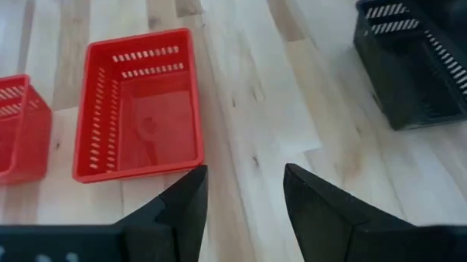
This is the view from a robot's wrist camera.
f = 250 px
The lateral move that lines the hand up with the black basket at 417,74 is 8.7 inches to the right.
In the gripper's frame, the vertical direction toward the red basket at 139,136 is down.
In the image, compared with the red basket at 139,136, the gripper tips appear lower.
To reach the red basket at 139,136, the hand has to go left.
